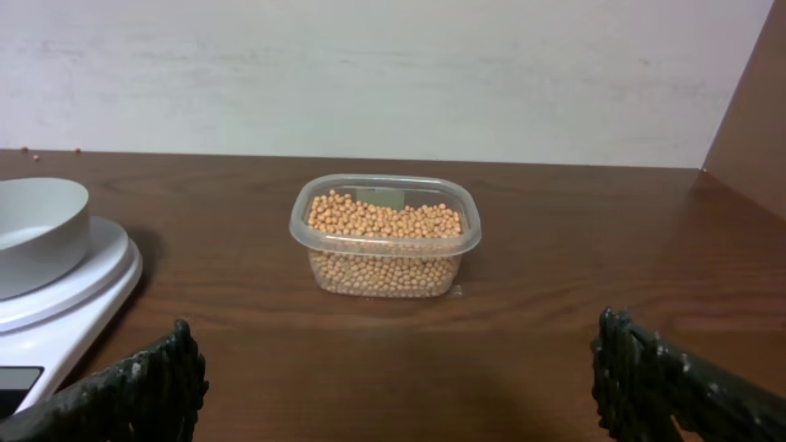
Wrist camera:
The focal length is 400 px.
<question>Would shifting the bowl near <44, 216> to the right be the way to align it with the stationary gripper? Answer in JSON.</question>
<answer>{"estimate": true}</answer>
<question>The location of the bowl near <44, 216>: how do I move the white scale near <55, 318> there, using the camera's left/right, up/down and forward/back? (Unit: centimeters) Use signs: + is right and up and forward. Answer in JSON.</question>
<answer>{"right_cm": -5.4, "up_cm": 7.4, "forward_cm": 5.3}</answer>
